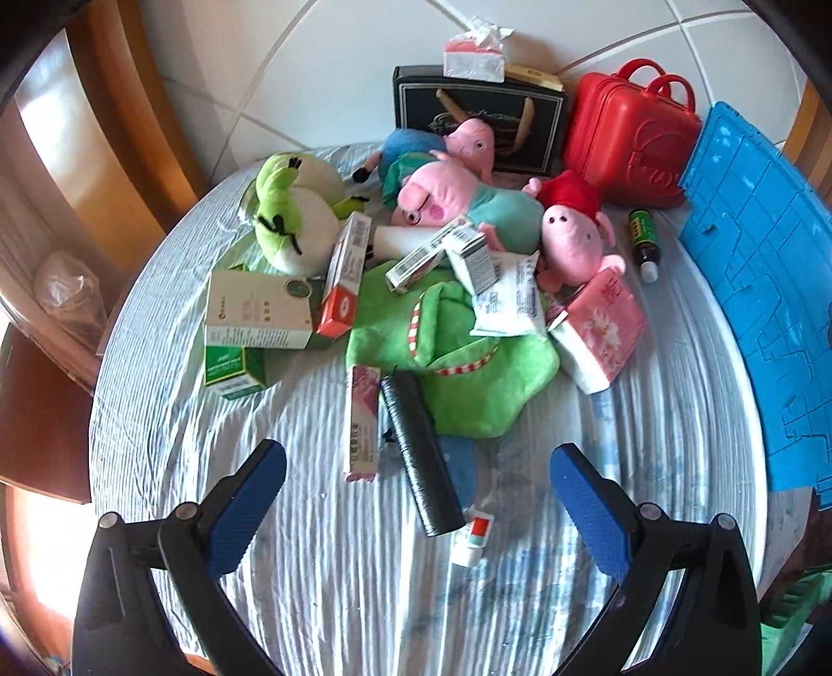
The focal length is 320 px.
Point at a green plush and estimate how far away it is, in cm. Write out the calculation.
Location: (475, 404)
Opposite edges: (359, 294), (522, 406)
Size in pixels = √((522 - 359)² + (406 - 294)²) = 198 px
True size ≈ 19.2 cm
Distance = focal length × true size / size in pixels = 320 × 19.2 / 198 = 31.0 cm
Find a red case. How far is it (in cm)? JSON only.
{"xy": [631, 139], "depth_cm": 31.8}
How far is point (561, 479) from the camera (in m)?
0.10
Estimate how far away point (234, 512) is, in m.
0.07
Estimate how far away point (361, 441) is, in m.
0.28
